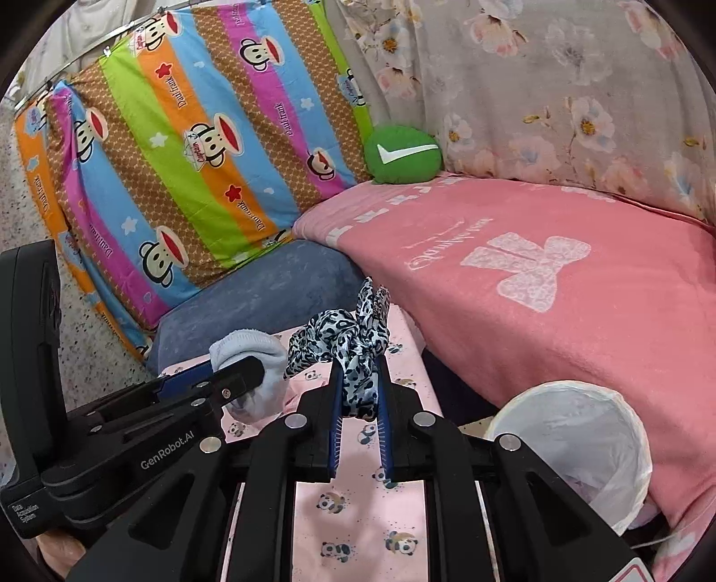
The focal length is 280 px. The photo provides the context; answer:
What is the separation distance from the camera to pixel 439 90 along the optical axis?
2.728ft

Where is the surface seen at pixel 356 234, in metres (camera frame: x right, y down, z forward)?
(-0.009, -0.196, 0.802)

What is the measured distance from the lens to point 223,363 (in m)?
0.157

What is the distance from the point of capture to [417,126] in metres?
1.086

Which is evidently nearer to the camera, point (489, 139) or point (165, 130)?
point (165, 130)

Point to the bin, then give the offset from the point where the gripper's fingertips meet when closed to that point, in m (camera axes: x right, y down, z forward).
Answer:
[577,442], offset (0.347, 0.189, 0.167)

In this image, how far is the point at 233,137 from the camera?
799mm

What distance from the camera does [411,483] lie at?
0.885ft

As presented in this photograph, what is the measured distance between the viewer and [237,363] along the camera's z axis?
0.470 feet

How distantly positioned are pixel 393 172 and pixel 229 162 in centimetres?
69.5

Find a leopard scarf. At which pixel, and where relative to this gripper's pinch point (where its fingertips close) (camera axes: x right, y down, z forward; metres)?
[344,340], offset (-0.008, -0.019, -0.002)

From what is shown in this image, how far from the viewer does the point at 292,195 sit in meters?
1.046

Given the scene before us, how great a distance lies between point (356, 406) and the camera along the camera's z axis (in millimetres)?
113

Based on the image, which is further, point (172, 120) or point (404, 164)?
point (404, 164)

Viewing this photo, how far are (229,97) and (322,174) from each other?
0.521 m

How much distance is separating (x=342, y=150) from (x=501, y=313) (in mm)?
1022

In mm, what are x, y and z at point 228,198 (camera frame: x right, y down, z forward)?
(-483, -379, 892)

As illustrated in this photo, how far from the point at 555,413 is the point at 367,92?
53.17 inches

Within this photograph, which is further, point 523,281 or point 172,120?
point 172,120
